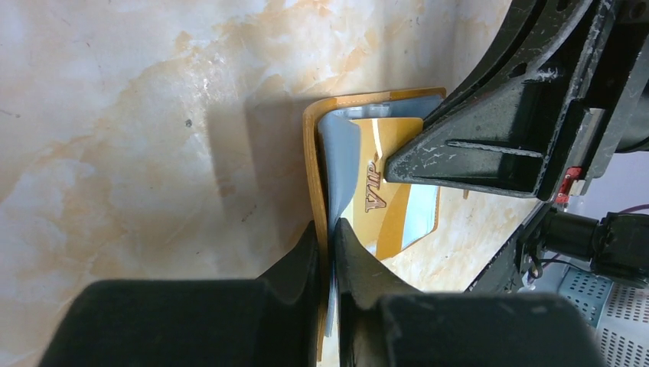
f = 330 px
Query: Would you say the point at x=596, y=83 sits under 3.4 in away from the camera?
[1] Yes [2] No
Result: [2] No
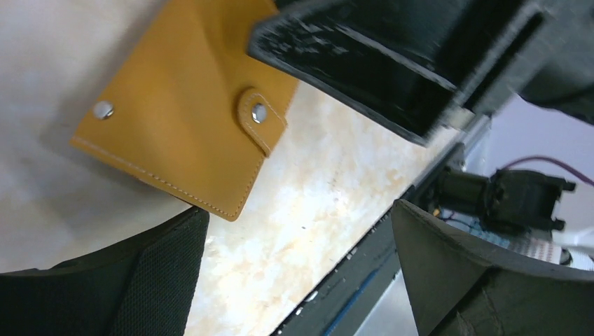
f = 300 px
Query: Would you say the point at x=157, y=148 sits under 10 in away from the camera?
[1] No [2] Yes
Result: [2] Yes
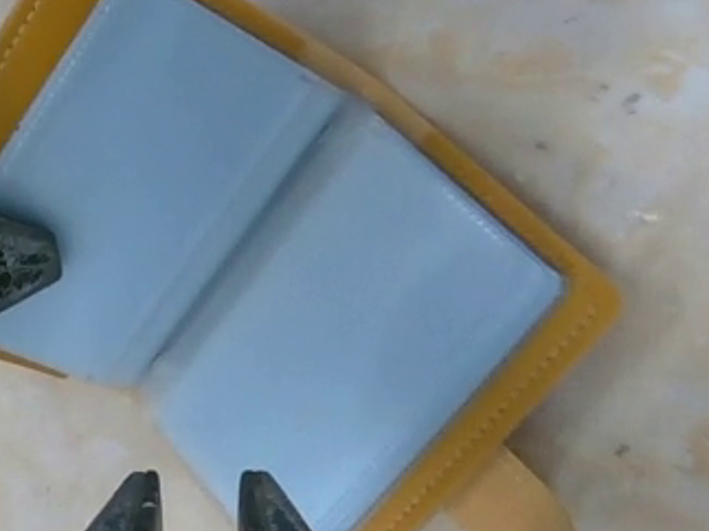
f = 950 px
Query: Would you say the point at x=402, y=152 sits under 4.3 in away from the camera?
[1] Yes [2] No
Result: [2] No
